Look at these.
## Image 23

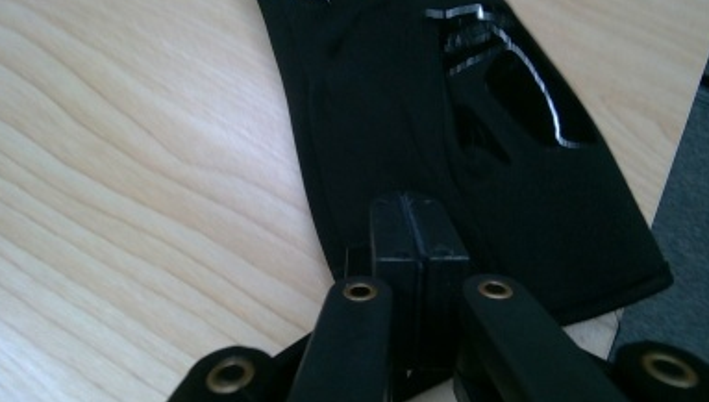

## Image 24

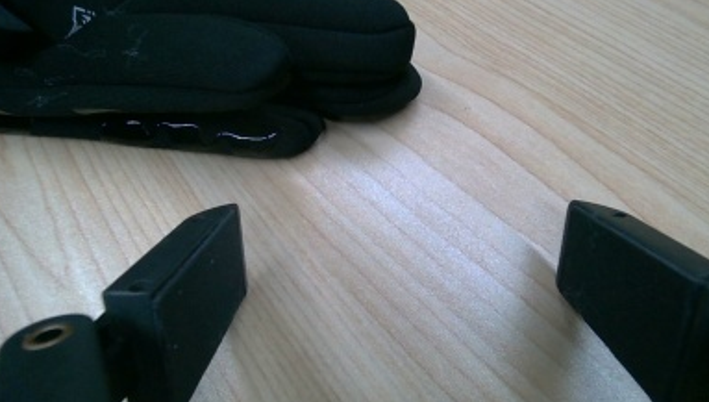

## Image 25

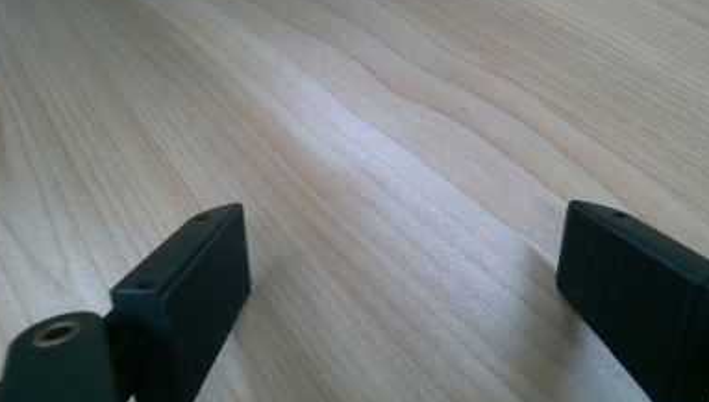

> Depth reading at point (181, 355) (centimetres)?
approx. 6.2 centimeters
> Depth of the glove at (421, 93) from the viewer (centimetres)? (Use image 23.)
approx. 14.6 centimeters
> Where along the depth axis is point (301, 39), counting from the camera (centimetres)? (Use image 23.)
approx. 16.2 centimeters
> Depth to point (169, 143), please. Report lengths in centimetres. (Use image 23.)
approx. 14.5 centimeters
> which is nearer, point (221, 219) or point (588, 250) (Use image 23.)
point (588, 250)
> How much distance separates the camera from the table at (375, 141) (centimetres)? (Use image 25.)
approx. 12.3 centimeters
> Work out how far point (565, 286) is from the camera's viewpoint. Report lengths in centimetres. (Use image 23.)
approx. 10.3 centimeters
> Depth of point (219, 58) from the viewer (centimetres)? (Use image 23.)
approx. 16.1 centimeters
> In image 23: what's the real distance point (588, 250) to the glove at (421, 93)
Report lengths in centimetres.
approx. 7.6 centimeters
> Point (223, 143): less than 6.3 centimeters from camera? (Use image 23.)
no
